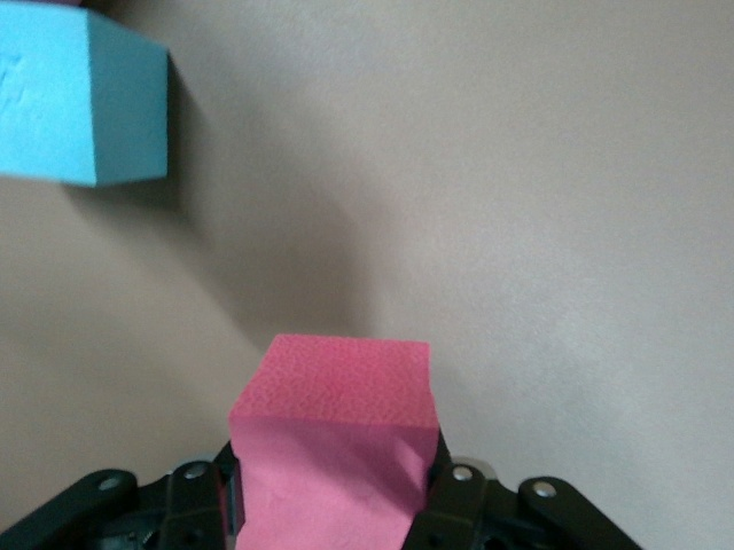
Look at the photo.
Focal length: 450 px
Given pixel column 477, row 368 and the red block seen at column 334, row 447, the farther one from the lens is pixel column 477, row 368.
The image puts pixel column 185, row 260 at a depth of 234 mm.
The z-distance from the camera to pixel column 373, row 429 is 121 mm.
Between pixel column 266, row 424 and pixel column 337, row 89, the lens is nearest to pixel column 266, row 424.
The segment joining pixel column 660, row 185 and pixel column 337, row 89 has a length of 162 mm.
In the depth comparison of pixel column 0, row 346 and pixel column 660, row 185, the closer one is pixel column 660, row 185.
